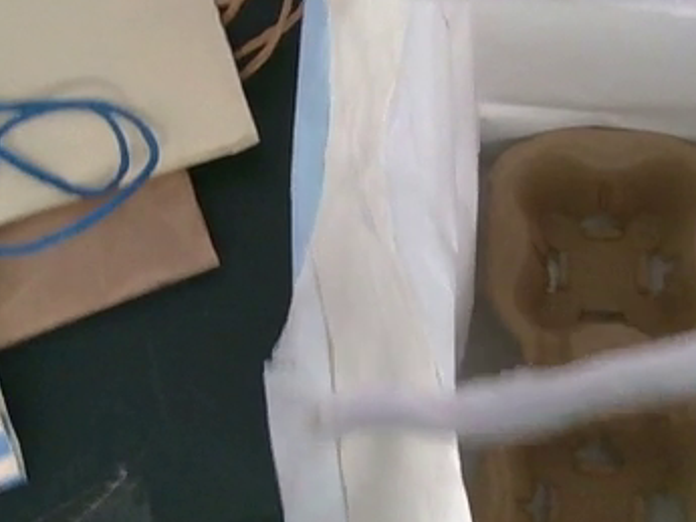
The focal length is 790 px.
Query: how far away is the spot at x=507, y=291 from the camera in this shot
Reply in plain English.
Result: By my estimate, the spot at x=507, y=291 is 13.2 in from the camera.
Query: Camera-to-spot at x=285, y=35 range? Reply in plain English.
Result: By my estimate, the spot at x=285, y=35 is 16.0 in from the camera.
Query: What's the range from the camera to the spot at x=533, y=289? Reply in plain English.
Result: The spot at x=533, y=289 sits 13.9 in from the camera.
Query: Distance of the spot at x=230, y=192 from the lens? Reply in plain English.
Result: The z-distance from the camera to the spot at x=230, y=192 is 15.4 in.
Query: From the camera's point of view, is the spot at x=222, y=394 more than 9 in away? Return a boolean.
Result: true
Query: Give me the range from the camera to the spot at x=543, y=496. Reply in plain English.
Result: From the viewpoint of this photo, the spot at x=543, y=496 is 13.6 in away.
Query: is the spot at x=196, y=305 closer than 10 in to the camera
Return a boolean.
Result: false
